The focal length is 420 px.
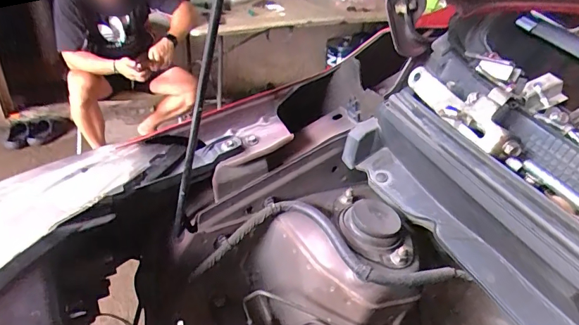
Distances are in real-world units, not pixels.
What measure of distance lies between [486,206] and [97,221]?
1.189 feet

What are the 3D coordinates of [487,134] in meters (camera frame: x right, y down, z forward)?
(0.179, -0.025, 0.378)

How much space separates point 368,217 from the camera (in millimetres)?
507

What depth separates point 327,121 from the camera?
1.935 ft

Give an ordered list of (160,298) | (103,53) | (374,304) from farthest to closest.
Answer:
(103,53)
(160,298)
(374,304)

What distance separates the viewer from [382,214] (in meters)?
0.517

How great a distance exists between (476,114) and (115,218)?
14.45 inches

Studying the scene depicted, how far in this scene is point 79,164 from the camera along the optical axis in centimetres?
45.5

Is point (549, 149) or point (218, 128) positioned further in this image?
point (218, 128)

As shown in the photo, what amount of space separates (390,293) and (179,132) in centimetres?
30.5

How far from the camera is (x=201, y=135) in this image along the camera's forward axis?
1.699 ft

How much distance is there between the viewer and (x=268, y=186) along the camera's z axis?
0.523m

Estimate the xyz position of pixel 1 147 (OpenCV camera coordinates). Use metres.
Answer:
(-1.591, -0.084, 2.316)

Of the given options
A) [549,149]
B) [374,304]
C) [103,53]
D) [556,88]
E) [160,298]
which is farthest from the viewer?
[103,53]

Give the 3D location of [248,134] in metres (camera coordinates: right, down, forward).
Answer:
(-0.052, -0.036, 0.528)

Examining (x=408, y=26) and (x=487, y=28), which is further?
(x=487, y=28)

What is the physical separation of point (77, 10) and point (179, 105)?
666 mm

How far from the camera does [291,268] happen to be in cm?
54.1

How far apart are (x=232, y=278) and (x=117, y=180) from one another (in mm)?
211

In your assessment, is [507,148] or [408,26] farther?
[408,26]

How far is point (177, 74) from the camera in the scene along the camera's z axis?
6.457 ft

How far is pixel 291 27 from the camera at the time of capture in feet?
6.842

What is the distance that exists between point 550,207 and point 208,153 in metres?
0.352
